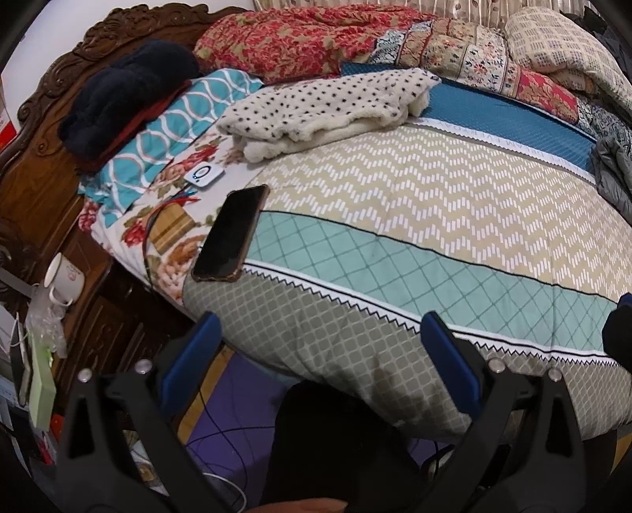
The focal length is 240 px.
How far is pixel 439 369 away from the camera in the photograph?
84mm

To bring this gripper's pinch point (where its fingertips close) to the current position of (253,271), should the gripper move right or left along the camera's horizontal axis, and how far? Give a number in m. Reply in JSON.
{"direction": "left", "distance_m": 0.074}

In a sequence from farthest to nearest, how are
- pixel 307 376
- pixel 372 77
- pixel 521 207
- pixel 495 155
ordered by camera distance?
pixel 372 77
pixel 495 155
pixel 521 207
pixel 307 376

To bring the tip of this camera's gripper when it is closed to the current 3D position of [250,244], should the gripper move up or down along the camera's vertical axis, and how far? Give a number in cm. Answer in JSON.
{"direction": "up", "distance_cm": 4.3}

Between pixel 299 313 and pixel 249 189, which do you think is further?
pixel 249 189

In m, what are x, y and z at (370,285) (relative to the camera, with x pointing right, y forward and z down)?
(0.052, 0.238, 0.034)

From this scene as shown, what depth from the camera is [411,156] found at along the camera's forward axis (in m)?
0.34

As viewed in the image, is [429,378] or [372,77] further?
[372,77]

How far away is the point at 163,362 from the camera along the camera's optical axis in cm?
6.6

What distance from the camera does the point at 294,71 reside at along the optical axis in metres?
0.64

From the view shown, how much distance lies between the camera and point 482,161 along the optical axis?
12.77 inches

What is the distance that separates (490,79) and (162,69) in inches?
35.69

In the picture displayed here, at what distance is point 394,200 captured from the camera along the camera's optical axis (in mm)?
295

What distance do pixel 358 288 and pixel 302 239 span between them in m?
0.09

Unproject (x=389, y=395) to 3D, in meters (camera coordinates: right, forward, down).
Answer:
(0.062, 0.180, 0.127)

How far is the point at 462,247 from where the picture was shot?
0.821ft

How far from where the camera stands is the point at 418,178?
12.42 inches

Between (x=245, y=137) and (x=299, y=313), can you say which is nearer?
(x=299, y=313)

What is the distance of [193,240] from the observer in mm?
338

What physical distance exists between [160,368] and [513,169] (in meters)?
0.50

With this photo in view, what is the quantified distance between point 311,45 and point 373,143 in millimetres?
524

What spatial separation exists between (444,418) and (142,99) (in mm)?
803

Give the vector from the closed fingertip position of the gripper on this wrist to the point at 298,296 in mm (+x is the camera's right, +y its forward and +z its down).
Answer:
(-19, 107, 11)

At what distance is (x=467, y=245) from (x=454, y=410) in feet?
0.60

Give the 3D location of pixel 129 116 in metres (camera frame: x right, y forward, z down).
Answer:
(-0.469, 0.395, -0.334)

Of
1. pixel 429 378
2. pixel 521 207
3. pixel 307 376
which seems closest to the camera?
pixel 429 378

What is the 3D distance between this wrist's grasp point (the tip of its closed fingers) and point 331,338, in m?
0.10
